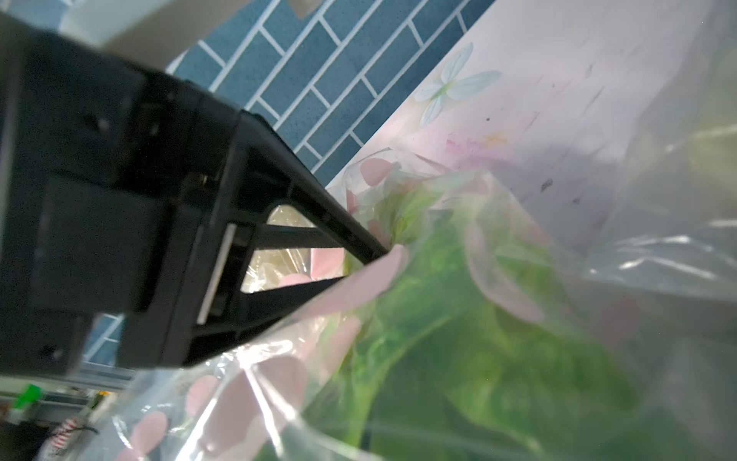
- Between pixel [251, 53] and pixel [591, 194], what's closest to the camera? Reply in plain English.
- Going with pixel [591, 194].
- Which sits closer to the camera, pixel [639, 76] or pixel [310, 201], in this frame? Reply in plain English.
- It's pixel [310, 201].
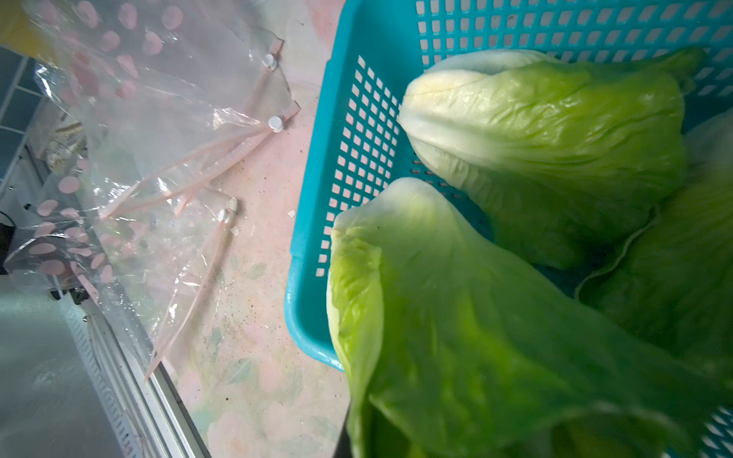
- Between pixel [326, 237] and pixel [134, 415], what's closest to the camera? Reply in plain English.
- Going with pixel [326, 237].
- Which sits closer to the camera, pixel [496, 74] or pixel [90, 436], in this frame? Reply in plain English.
- It's pixel [496, 74].
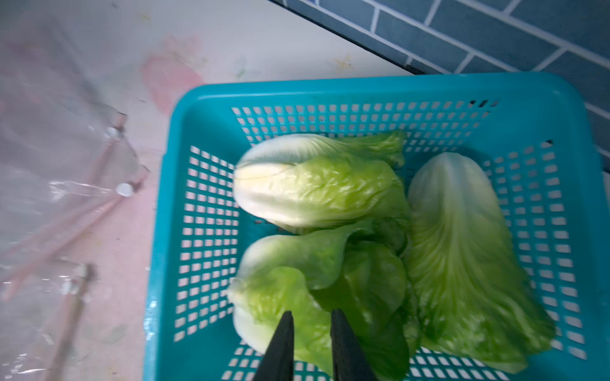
- Between pixel [279, 343] and pixel [228, 215], what's closest to the camera? Reply in plain English.
- Going with pixel [279, 343].
- Which sits closer to the camera, pixel [98, 36] or pixel [293, 294], in this frame? Reply in plain English.
- It's pixel [293, 294].
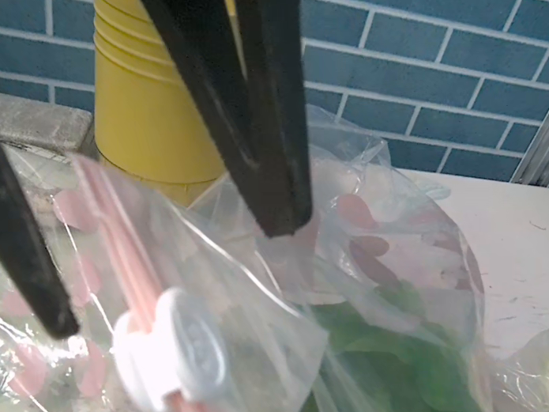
- Between pixel [233, 119] and pixel [517, 9], what's closest to the camera? Reply in plain English.
- Going with pixel [233, 119].
- Which sits closer to the camera, pixel [523, 328] or pixel [360, 66], in this frame? Reply in plain English.
- It's pixel [523, 328].
